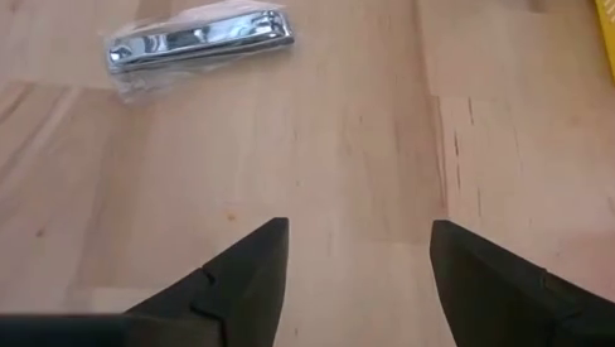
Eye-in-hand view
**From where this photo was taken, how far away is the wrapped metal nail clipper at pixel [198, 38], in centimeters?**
17.7 cm

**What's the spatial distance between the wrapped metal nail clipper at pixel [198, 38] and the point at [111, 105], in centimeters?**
4.5 cm

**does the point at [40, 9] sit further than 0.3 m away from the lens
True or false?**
False

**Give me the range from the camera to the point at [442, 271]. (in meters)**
0.095 m

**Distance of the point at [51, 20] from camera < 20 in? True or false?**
True

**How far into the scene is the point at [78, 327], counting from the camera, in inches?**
1.4 in

